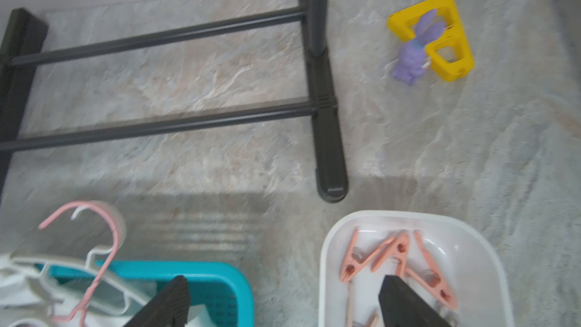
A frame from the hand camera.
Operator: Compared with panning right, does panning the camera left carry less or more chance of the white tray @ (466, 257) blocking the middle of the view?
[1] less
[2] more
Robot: [1] less
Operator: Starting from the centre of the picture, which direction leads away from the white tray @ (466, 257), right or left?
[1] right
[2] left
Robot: [2] left
